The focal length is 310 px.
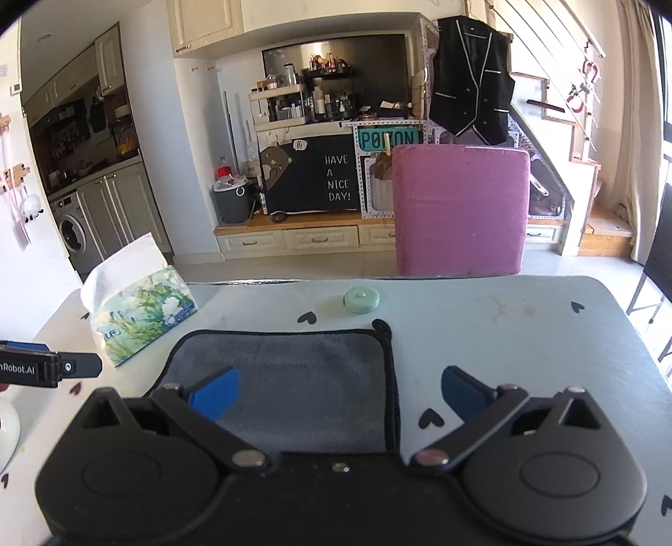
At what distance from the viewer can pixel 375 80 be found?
1728 mm

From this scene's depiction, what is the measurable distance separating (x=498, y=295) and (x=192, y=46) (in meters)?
1.966

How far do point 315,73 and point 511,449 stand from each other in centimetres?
192.1

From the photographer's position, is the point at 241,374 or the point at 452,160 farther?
the point at 452,160

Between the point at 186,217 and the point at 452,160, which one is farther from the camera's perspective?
the point at 186,217

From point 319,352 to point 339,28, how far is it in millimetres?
1977

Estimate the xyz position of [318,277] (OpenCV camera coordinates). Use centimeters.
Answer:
(-14.2, -8.0, 184.8)

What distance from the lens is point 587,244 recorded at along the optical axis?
1716 mm

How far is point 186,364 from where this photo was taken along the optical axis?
0.372 meters

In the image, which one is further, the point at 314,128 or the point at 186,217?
the point at 186,217

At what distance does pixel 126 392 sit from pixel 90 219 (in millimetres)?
2642

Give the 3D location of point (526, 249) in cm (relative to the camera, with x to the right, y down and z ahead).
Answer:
(127.5, -28.9, 189.0)

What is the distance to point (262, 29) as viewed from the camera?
3.989 ft

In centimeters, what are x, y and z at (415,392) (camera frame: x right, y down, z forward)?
(8.0, 11.2, 32.6)

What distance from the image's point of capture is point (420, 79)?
4.635ft

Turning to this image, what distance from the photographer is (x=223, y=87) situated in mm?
1818

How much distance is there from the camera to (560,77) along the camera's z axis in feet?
3.742

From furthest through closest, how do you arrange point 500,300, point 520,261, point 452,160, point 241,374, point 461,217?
point 520,261 → point 461,217 → point 452,160 → point 500,300 → point 241,374

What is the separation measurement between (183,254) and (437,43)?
2.201 meters

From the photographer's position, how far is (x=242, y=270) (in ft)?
6.634

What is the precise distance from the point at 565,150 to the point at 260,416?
206.7 centimetres

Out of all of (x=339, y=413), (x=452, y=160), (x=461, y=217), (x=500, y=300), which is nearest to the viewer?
(x=339, y=413)

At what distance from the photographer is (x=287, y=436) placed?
278 millimetres
